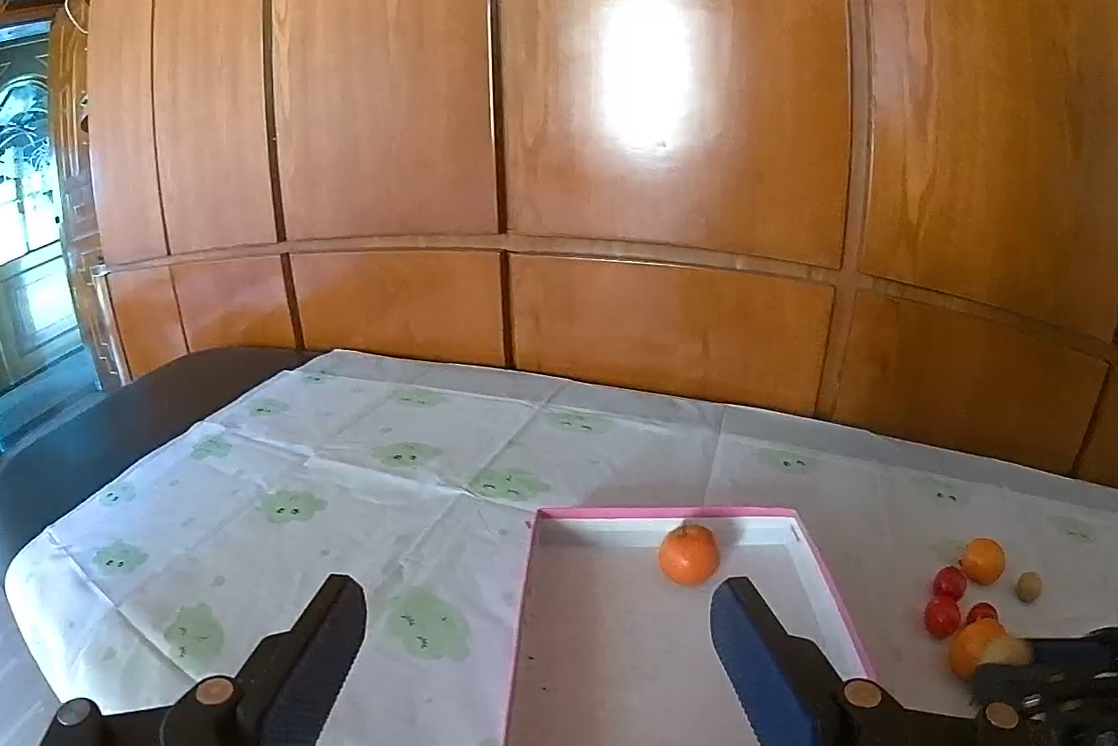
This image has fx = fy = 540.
(1) Determine the physical width of the small round fruit at (688, 557). Measure in mm.
Solution: 38 millimeters or so.
(2) How distant is the orange at (969, 643) from the small round fruit at (688, 557) (mm)?
Solution: It comes to 198 millimeters.
(3) How far does the camera sit from the orange at (969, 643) (mm)?
Solution: The orange at (969, 643) sits about 228 millimeters away.
